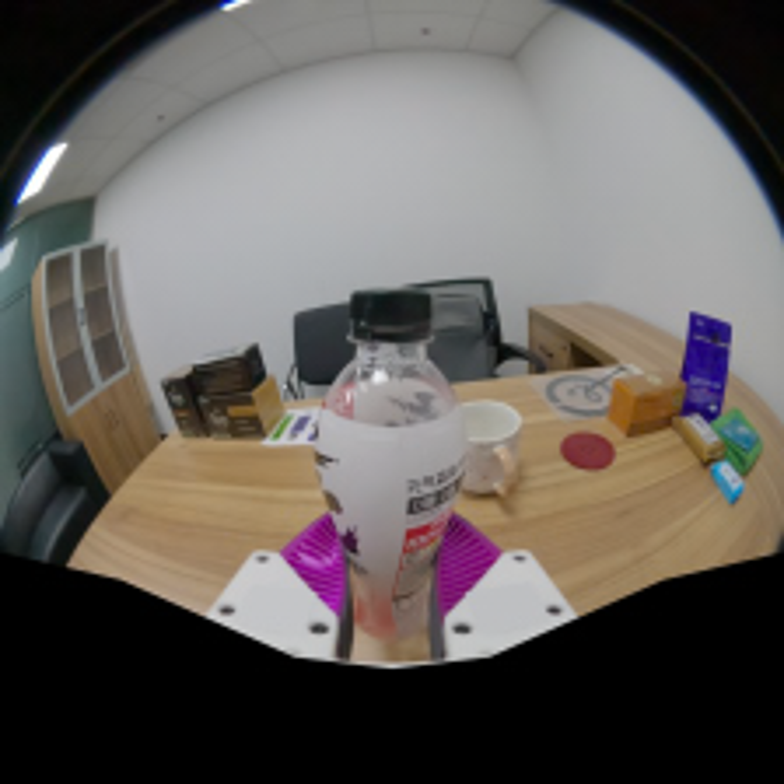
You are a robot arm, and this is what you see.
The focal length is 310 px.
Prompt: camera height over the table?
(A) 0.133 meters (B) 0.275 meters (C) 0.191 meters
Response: B

